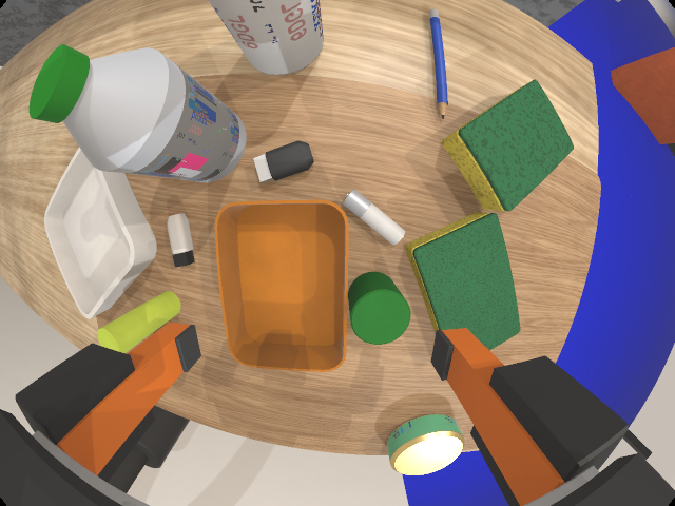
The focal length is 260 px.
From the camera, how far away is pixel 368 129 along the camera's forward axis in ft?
0.602

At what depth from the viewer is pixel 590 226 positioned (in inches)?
7.62

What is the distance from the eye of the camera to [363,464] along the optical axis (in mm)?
491

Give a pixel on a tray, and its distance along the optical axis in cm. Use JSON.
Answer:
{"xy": [284, 283], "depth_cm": 20.2}

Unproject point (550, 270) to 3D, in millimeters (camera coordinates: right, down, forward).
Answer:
(218, 18, 203)

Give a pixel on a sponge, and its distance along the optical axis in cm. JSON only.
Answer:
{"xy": [467, 278], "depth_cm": 17.4}

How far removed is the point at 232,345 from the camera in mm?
179

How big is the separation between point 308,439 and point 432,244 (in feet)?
0.812

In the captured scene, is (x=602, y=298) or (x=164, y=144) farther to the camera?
(x=602, y=298)

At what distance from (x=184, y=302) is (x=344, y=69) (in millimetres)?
249

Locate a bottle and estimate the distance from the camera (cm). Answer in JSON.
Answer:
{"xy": [139, 115], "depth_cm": 7.5}

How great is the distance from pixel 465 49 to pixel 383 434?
0.405 m

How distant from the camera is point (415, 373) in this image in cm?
22.1

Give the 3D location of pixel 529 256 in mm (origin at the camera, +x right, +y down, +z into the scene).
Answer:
(184, 4, 200)

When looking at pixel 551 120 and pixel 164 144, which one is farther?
pixel 551 120

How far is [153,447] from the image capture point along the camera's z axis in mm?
249

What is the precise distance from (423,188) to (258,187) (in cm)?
12.9

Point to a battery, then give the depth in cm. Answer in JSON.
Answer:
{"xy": [373, 217], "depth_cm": 18.2}

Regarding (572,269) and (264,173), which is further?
(572,269)

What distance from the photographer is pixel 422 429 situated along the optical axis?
209mm

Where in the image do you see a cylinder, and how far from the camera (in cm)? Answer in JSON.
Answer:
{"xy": [378, 309], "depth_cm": 15.9}

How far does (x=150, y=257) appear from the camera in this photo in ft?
0.641

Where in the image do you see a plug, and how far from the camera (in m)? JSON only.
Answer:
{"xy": [284, 161], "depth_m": 0.174}
